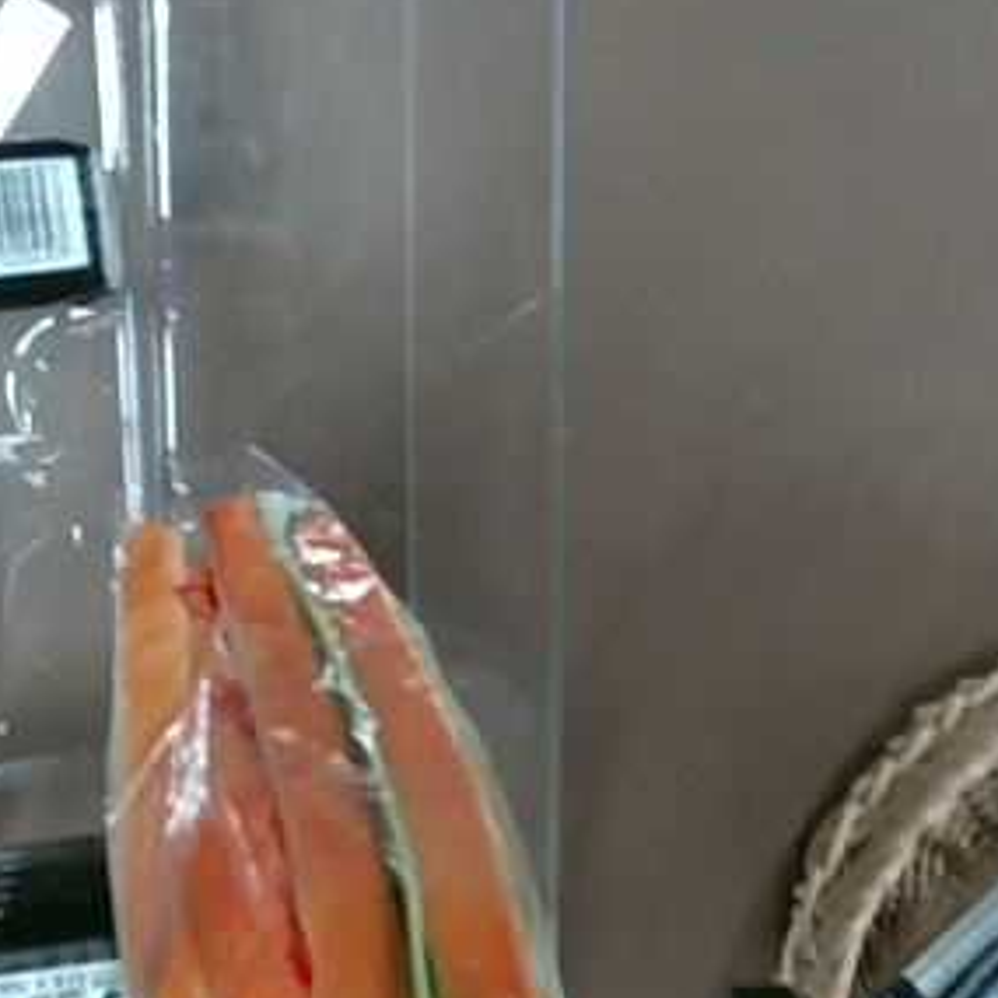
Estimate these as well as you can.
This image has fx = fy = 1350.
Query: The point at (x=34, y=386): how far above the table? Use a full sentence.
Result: Measured up from the table, the point at (x=34, y=386) is at 0.0 cm.
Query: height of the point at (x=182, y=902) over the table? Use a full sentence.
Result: The point at (x=182, y=902) is 23.0 cm above the table.
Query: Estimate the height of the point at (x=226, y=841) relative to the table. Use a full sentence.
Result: Measured up from the table, the point at (x=226, y=841) is at 22.6 cm.
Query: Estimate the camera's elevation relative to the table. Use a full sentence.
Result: The lens's height over the table is 39.4 cm.
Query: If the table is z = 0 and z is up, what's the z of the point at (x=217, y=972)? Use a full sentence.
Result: Measured up from the table, the point at (x=217, y=972) is at 24.0 cm.
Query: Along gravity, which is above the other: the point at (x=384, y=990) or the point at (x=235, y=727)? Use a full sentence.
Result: Of the point at (x=384, y=990) and the point at (x=235, y=727), the point at (x=384, y=990) is higher.
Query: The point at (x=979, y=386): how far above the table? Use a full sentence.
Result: Relative to the table, the height of the point at (x=979, y=386) is 0.0 cm.
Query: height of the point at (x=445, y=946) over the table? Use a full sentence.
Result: The point at (x=445, y=946) is 24.9 cm above the table.
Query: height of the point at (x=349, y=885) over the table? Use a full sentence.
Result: The point at (x=349, y=885) is 23.7 cm above the table.
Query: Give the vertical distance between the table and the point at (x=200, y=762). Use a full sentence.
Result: Relative to the table, the height of the point at (x=200, y=762) is 21.3 cm.
